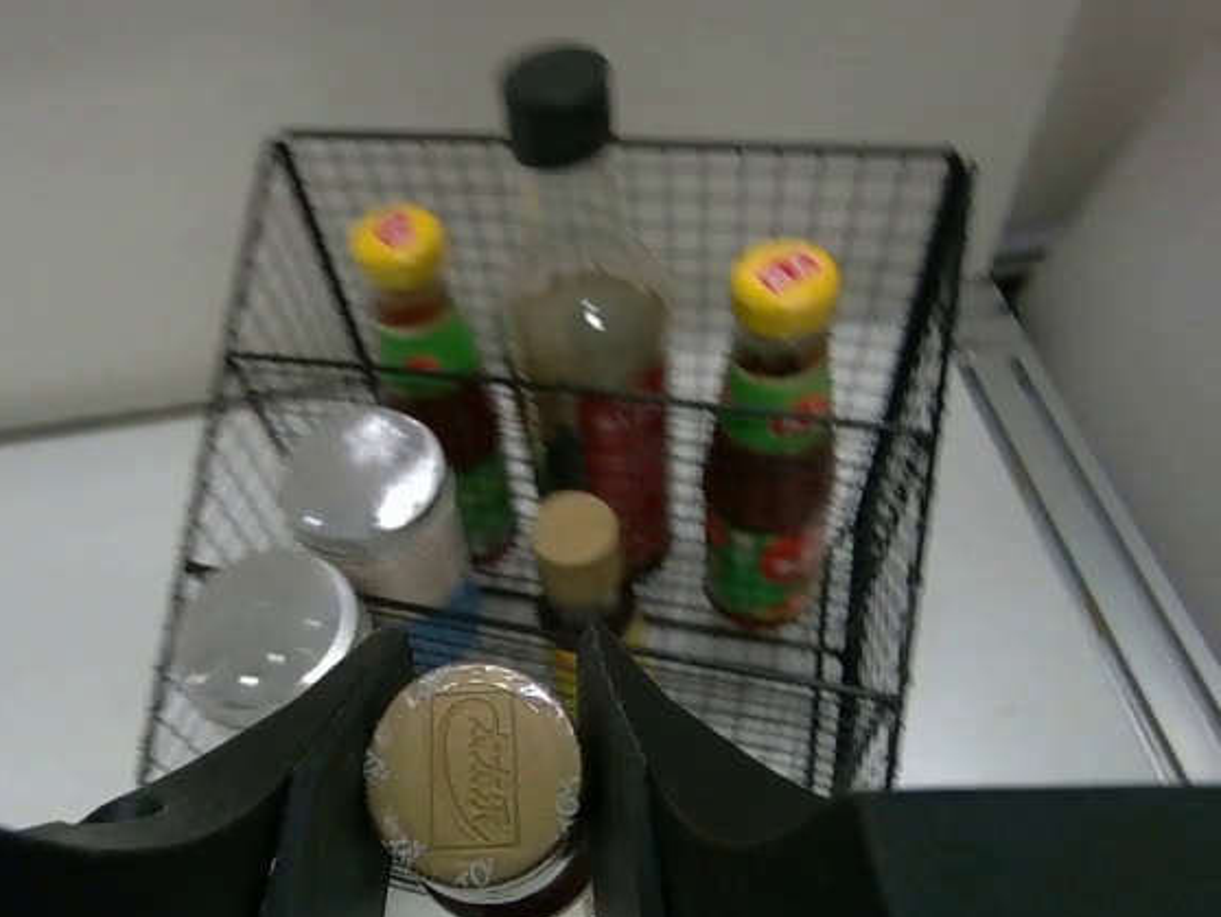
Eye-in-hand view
the black cap at (x=552, y=86) physical width (centimeters): 2.8
the black cap at (x=552, y=86) to the yellow cap at (x=786, y=283) straight line (centimeters): 9.0
the yellow cap at (x=786, y=283) real width (centimeters): 3.2
